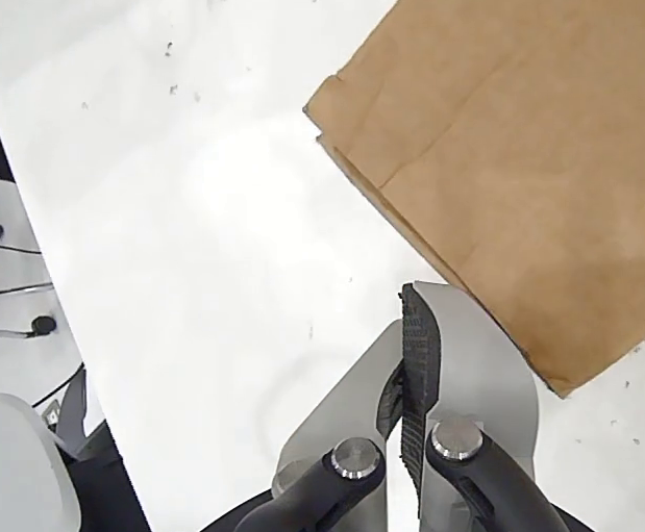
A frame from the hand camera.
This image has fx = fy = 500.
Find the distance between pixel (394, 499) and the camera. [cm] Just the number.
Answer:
19.3
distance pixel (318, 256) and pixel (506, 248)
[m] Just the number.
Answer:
0.133
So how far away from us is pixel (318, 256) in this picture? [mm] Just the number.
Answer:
219
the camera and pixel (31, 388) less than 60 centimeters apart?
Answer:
No
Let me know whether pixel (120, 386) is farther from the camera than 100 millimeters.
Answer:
Yes
